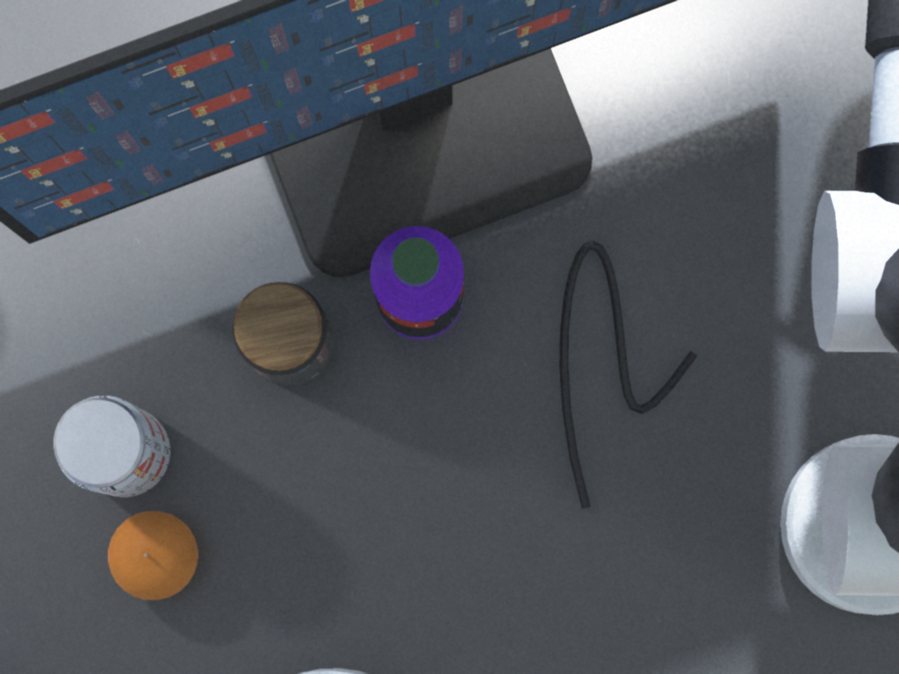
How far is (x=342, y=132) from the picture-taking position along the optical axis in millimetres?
1579

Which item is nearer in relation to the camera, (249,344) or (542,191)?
(249,344)

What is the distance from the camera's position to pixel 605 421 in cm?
156.6

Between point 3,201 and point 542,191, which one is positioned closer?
point 3,201

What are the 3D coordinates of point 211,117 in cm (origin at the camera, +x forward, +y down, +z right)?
(130.6, -13.2, -14.4)

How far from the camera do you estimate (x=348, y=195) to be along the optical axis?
1.574 meters

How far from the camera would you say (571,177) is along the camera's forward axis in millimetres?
1575

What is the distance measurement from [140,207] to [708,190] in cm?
41.5

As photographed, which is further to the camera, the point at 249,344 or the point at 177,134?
the point at 249,344

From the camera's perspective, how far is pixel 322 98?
1367 mm

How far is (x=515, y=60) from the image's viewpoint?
1.470 meters

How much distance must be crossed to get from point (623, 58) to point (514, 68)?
8.2 cm

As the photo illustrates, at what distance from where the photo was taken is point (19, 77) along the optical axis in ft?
5.228

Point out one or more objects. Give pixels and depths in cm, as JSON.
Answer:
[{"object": "bottle", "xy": [418, 282], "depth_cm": 139.2}]

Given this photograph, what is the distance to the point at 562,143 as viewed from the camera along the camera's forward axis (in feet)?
5.176

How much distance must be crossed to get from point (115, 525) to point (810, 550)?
0.495 meters

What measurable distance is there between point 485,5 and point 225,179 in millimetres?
357

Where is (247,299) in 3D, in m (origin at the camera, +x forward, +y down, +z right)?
(1.464, -0.025, -0.137)
